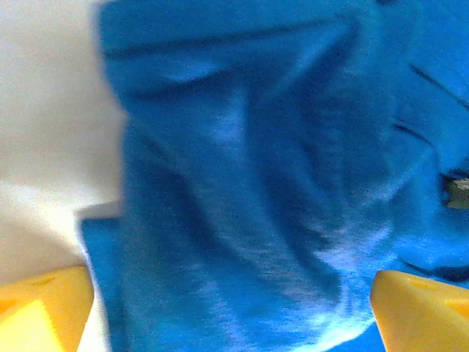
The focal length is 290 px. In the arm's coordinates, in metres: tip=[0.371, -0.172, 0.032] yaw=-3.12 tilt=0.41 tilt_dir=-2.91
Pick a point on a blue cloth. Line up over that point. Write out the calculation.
Blue cloth: pixel (292, 146)
Spot straight below the gripper: (232, 283)
Gap right in the image ≈ 0.021 m
Gap up in the image ≈ 0.044 m
Image right, in the arm's axes = (cos(yaw), sin(yaw)) = (cos(-3.12), sin(-3.12)) = (-1.000, -0.022)
Image up, in the arm's axes = (-sin(yaw), cos(yaw)) = (0.022, -1.000)
Move = gap right × image right + gap up × image up = 0.021 × (-1.000, -0.022) + 0.044 × (0.022, -1.000) = (-0.020, -0.044) m
Target = tip + move = (0.371, -0.172) + (-0.020, -0.044) = (0.351, -0.216) m
Length of the move = √((-0.020)² + (-0.044)²) = 0.048 m
Lined up to begin with (within 0.02 m)? 0.048 ≥ 0.02, so no
